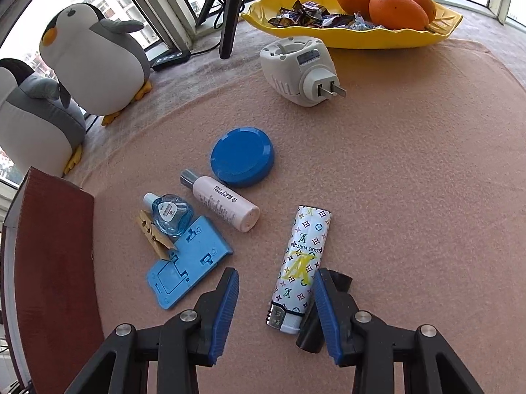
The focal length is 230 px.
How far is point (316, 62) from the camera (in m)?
0.143
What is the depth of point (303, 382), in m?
0.121
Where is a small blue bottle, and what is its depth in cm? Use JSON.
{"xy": [168, 214], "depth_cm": 15.9}
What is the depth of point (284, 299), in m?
0.131
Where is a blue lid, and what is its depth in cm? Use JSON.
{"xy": [241, 161], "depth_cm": 16.2}
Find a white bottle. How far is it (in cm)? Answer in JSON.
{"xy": [221, 204], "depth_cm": 14.8}
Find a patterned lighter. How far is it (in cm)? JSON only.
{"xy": [304, 254], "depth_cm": 13.6}
